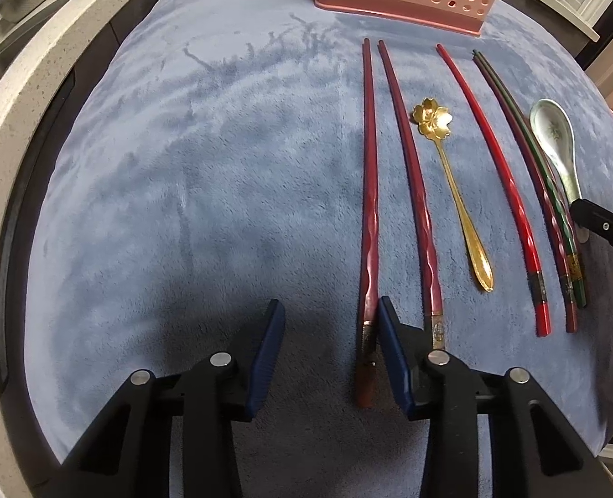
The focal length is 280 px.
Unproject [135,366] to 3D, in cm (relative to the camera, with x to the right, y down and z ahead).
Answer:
(-8.3, 5.7, 10.8)

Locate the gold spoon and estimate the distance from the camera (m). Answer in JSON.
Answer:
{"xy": [450, 183], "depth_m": 0.141}

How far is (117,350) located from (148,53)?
8.99 inches

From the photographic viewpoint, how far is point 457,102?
159mm

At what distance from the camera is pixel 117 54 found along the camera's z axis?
0.596 ft

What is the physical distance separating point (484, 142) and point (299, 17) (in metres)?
0.184

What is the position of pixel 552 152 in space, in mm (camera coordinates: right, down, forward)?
(197, -75, 151)

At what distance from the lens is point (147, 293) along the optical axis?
117mm

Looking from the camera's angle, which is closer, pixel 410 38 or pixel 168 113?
pixel 168 113

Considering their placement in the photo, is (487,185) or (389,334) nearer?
(389,334)

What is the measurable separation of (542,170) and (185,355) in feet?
0.820

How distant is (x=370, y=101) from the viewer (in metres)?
0.153

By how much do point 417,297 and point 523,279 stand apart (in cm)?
7.3

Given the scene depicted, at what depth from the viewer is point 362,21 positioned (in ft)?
0.602

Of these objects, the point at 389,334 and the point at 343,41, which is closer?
the point at 389,334

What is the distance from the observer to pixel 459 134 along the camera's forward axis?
15.1 centimetres

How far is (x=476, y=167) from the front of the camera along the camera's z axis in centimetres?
14.5

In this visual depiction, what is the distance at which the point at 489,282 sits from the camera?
12.4cm
